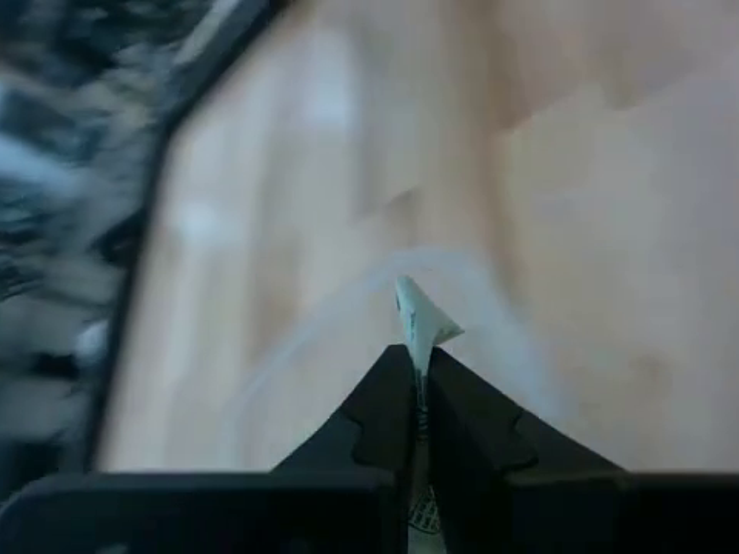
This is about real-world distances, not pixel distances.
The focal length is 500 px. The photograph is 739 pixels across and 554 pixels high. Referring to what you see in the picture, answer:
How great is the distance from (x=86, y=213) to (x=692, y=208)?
13.359 ft

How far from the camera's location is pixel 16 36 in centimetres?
344.8

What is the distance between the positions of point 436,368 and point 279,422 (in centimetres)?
18.9

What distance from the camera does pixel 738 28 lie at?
162mm

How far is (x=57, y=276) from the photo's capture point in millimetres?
3330

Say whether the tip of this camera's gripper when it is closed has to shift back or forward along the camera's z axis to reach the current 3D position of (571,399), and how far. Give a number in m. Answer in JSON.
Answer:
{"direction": "forward", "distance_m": 0.052}

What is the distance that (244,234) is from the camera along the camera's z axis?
1.211 feet

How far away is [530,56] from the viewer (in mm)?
224

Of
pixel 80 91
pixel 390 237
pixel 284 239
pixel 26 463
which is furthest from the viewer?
pixel 80 91

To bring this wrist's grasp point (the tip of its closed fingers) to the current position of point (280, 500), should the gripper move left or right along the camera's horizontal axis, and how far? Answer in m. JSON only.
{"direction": "left", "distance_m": 0.017}

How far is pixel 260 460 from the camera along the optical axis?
0.261 m

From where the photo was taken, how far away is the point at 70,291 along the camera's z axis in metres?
3.339

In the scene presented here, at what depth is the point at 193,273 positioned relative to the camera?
1.363ft

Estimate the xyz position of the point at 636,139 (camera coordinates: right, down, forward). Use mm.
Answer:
(94, -48, 174)

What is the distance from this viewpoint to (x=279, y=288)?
0.308m

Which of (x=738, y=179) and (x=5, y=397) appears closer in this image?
(x=738, y=179)

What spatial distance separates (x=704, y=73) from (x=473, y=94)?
10.1 cm

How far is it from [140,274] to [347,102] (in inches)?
12.26

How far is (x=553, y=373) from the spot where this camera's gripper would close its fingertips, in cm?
7.9

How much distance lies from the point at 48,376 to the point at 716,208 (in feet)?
11.961

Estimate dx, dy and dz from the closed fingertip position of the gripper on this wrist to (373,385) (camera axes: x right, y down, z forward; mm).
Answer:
(-10, -2, -24)

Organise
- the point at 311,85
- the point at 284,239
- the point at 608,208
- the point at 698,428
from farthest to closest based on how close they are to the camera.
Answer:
1. the point at 311,85
2. the point at 284,239
3. the point at 608,208
4. the point at 698,428

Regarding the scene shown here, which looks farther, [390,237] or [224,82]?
[224,82]

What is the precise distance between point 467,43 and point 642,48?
3.79 inches

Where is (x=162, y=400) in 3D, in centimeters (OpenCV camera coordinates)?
(-15.7, 9.4, 37.6)

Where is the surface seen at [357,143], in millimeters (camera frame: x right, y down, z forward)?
(-7, -80, 301)

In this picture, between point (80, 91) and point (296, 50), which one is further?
point (80, 91)
